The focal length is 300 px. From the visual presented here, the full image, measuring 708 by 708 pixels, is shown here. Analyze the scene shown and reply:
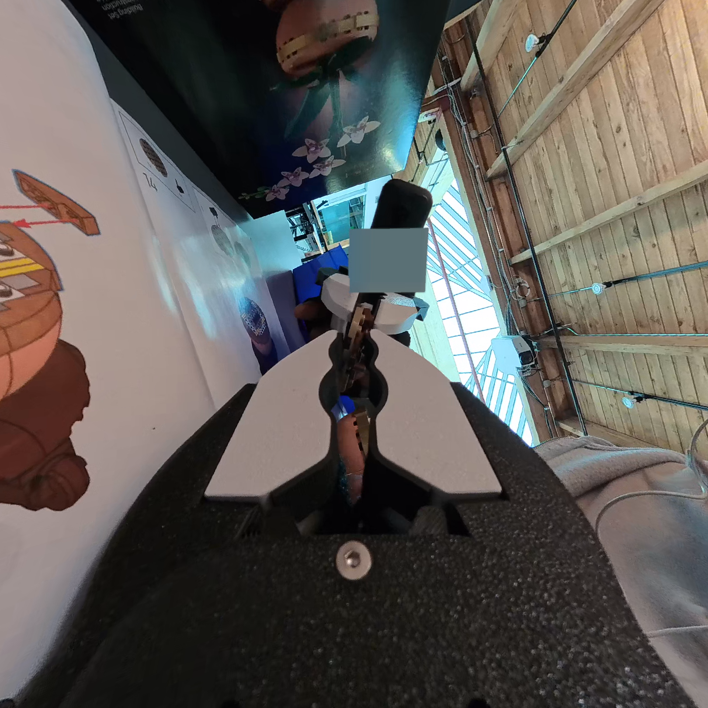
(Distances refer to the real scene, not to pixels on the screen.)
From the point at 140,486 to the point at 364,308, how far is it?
0.109 metres

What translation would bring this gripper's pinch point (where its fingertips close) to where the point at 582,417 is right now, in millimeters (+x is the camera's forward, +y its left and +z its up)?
(3525, -2821, -790)

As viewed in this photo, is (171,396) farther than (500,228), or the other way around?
(500,228)

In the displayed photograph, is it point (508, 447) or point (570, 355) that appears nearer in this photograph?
point (508, 447)

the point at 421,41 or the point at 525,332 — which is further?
the point at 525,332

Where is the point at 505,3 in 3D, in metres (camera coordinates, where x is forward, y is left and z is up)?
(3.039, -1.548, 3.582)

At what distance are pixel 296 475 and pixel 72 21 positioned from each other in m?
0.160

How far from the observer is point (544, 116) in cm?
304.2

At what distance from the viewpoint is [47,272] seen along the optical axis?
71 millimetres

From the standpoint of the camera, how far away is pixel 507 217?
14.032 feet

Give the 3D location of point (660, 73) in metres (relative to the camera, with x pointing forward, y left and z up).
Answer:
(2.178, -2.249, 2.054)

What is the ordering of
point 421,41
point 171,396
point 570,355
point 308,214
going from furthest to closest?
point 570,355, point 308,214, point 421,41, point 171,396

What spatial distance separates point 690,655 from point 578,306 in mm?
4338

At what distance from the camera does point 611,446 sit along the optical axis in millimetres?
292

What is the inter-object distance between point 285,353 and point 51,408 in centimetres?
23.5

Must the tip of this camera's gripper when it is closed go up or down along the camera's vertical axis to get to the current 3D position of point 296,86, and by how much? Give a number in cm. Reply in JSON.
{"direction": "up", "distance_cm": 17.1}

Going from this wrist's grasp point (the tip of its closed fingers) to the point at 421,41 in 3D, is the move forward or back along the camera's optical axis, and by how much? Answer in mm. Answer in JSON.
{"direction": "forward", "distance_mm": 52}

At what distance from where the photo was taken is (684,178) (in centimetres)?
200.1

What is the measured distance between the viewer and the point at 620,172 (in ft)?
8.773

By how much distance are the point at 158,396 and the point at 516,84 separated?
5073 millimetres

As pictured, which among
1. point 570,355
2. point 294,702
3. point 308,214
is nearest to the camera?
point 294,702

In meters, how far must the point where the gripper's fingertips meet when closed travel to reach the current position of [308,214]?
3.894

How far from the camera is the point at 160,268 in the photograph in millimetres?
113

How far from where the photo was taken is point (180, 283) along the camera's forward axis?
14.1 centimetres

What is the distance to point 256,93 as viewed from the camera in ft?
0.645

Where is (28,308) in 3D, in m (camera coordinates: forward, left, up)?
(0.065, 0.071, 0.010)

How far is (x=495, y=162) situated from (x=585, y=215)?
1.369 metres
